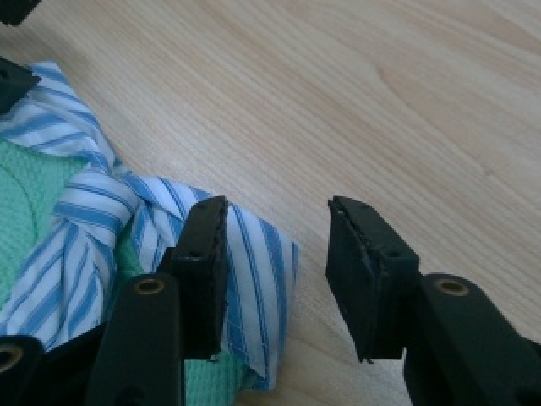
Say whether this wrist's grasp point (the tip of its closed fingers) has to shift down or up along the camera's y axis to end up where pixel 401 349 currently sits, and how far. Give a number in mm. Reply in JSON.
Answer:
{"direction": "down", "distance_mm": 23}

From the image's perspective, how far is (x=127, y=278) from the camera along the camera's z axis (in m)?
0.103

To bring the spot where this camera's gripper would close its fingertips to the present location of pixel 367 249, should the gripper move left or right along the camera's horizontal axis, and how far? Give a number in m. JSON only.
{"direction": "right", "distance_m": 0.018}

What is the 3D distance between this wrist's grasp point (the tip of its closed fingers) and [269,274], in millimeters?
21

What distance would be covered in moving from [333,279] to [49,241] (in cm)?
9.0

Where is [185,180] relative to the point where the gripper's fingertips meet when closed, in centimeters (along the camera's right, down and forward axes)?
(-3.4, -1.5, 2.3)

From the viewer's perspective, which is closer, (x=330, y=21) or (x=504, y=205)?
(x=504, y=205)

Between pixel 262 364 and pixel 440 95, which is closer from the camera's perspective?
pixel 262 364

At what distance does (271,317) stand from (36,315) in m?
0.060

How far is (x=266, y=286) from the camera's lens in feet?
0.312

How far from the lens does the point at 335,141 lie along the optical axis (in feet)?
0.468

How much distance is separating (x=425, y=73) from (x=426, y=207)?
0.057 m

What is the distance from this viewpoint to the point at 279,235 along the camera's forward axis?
99 mm

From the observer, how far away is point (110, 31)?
0.509ft

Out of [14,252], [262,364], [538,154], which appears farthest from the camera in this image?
[538,154]

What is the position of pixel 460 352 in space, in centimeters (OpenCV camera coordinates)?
(2.7, 2.1, 5.4)

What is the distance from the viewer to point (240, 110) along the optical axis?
14.5 centimetres

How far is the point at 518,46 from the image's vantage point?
0.159m

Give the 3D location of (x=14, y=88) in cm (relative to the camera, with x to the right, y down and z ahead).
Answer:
(-8.9, -4.0, 12.1)

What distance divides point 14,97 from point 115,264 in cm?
7.7

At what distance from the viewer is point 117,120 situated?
5.60 inches

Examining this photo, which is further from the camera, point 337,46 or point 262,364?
point 337,46

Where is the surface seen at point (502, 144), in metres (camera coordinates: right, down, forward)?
(0.088, -0.022, 0.144)

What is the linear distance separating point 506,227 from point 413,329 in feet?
0.283

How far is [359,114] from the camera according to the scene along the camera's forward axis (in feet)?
0.481

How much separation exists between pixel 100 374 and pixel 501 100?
0.544 feet

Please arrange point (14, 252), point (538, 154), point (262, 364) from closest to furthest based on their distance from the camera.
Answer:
point (262, 364) → point (14, 252) → point (538, 154)
